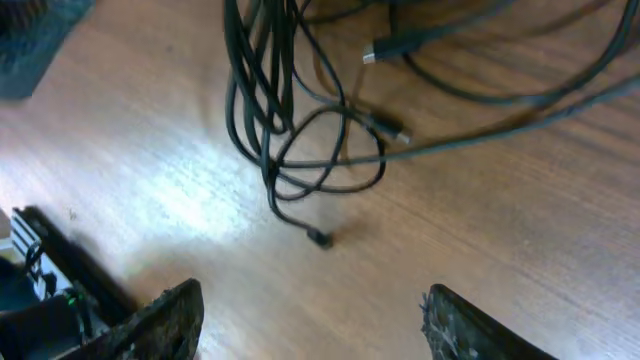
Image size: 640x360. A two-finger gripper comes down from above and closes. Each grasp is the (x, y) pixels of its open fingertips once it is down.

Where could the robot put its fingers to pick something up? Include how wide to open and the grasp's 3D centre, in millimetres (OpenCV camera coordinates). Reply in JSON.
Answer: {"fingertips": [[395, 14], [399, 77]], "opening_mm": 35, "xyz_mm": [46, -76, 184]}

